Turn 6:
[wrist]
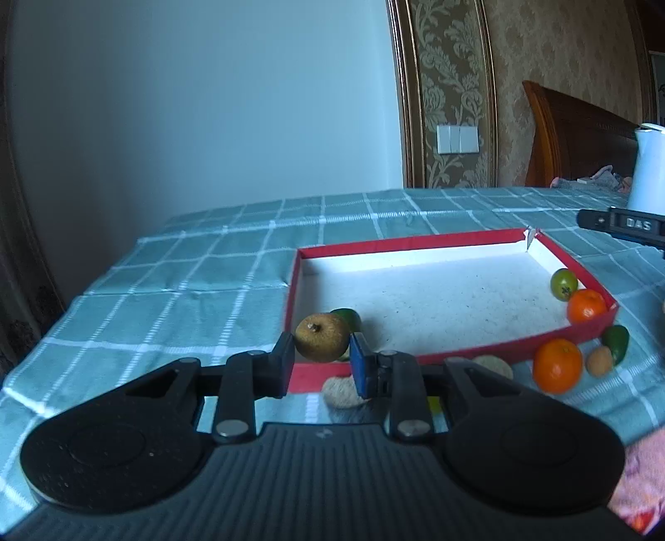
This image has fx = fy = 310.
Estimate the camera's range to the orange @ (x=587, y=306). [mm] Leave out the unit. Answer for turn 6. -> 208
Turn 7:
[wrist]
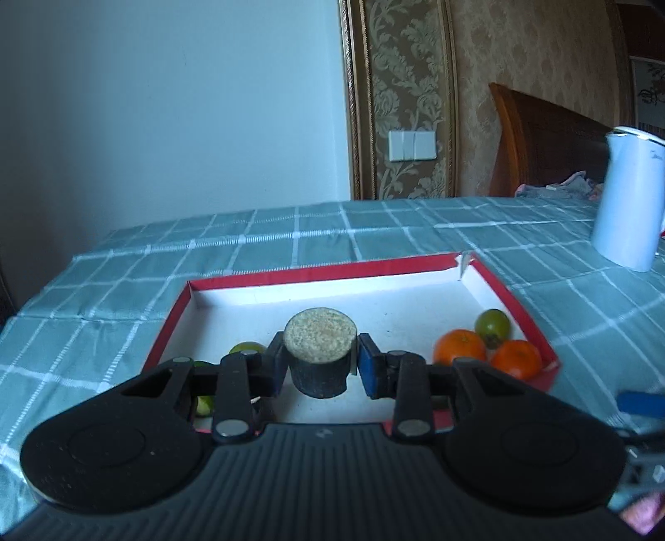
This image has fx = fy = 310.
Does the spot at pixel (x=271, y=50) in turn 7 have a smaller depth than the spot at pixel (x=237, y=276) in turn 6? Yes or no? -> No
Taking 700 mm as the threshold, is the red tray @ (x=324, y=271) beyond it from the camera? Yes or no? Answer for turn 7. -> No
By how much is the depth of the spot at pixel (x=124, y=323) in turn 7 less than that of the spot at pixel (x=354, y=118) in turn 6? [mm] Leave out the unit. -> 546
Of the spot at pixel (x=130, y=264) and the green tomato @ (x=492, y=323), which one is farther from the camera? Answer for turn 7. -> spot at pixel (x=130, y=264)
